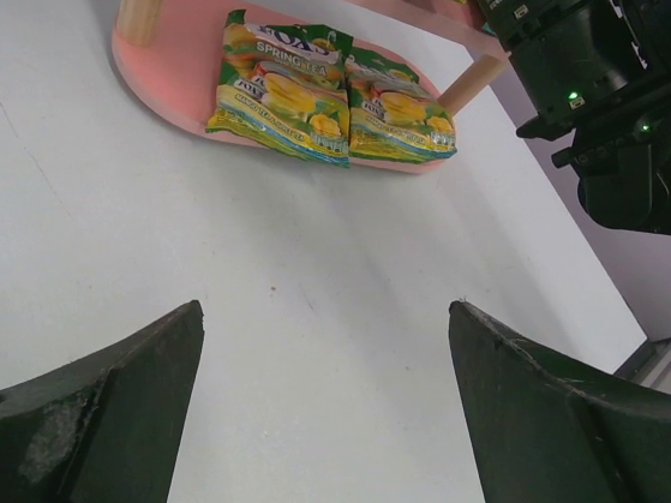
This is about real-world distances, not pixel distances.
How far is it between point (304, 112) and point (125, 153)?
0.514 ft

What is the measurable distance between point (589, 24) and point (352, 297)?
270 mm

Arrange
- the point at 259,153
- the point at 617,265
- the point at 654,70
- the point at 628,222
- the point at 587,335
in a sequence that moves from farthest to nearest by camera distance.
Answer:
the point at 617,265
the point at 587,335
the point at 259,153
the point at 628,222
the point at 654,70

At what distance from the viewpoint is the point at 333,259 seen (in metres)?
0.437

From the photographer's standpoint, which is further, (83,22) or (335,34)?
(335,34)

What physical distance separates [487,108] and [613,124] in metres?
0.489

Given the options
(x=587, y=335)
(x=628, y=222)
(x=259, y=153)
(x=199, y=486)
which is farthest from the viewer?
(x=587, y=335)

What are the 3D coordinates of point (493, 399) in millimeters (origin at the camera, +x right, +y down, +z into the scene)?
(37, 34, 108)

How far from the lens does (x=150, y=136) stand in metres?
0.394

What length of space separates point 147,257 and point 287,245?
0.121 meters

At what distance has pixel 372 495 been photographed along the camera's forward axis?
35.8 centimetres

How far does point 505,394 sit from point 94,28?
461 millimetres

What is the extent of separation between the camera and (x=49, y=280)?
0.307 metres

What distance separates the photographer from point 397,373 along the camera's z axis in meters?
0.418

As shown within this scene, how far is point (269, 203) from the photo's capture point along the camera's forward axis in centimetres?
42.8

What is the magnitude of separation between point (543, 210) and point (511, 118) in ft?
0.670

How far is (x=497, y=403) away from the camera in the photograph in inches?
4.18

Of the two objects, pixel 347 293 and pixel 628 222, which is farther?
pixel 347 293

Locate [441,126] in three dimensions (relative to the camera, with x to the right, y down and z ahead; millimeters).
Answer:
(110, -130, 491)

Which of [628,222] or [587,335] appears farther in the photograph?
[587,335]

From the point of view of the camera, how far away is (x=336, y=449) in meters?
0.359

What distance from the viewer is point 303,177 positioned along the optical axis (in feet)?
1.519

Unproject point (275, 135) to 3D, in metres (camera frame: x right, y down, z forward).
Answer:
(-0.051, -0.100, 0.402)
